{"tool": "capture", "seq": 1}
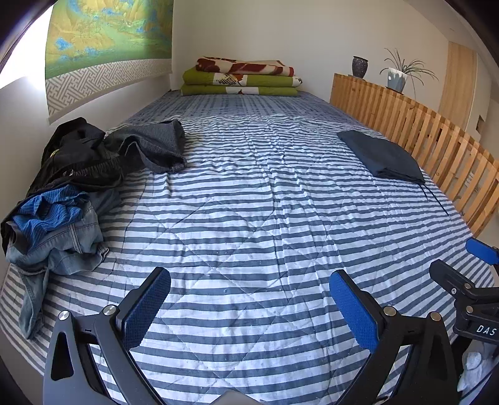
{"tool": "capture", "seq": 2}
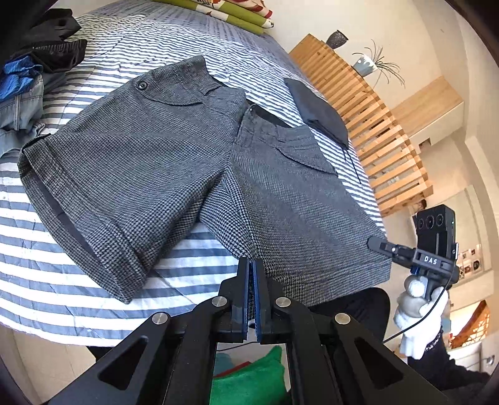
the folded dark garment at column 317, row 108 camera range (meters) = 0.517
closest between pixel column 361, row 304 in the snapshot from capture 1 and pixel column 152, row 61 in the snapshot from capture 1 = pixel column 361, row 304 in the snapshot from capture 1
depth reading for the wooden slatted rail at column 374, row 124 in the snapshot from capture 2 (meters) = 0.648
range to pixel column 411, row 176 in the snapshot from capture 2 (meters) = 0.533
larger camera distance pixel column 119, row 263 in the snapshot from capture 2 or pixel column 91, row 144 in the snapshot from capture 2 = pixel column 91, row 144 in the snapshot from capture 2
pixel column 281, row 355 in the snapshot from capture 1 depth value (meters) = 0.165
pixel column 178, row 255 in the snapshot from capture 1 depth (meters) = 0.258
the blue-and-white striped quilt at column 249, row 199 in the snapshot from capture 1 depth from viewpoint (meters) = 0.327
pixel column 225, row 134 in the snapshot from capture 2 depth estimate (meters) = 0.265
